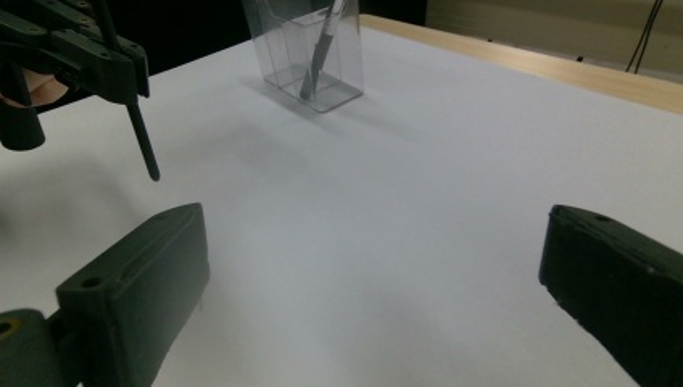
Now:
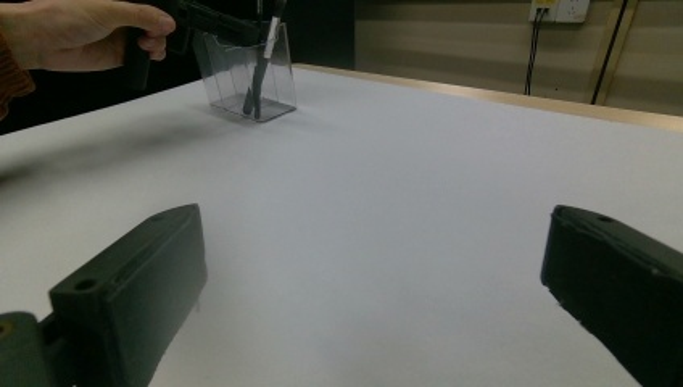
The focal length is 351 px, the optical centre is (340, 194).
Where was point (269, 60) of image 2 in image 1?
[333, 36]
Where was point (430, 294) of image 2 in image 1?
out of view
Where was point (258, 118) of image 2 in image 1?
[317, 106]
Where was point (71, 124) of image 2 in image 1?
hidden
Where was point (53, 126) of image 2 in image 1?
[101, 100]
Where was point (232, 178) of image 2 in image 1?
[283, 202]
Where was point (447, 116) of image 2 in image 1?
[562, 122]
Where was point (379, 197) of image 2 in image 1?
[470, 263]
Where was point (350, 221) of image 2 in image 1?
[431, 303]
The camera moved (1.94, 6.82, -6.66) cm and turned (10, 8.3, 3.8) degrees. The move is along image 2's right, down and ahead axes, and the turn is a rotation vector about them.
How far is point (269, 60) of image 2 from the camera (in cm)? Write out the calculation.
Same point in image 1: (333, 36)
Lens distortion: small
With the camera's turn undone = (333, 36) rotated by (-10, -8.3, -3.8) degrees = (275, 106)
Shift in y = 106 - 60 = 46 px
Pixels from centre = 106 - 194 = -88 px
Depth = (focal length * move down - pixels from centre * move ahead) / shift = (351 * 6.82 - (-88) * (-6.66)) / 46 = (2393.82 - 586.08) / 46 = 1807.74 / 46 = 39.3 cm
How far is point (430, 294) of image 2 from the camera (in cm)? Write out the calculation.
Same point in image 1: out of view, so can't triangulate
Depth ~ 18.7 cm
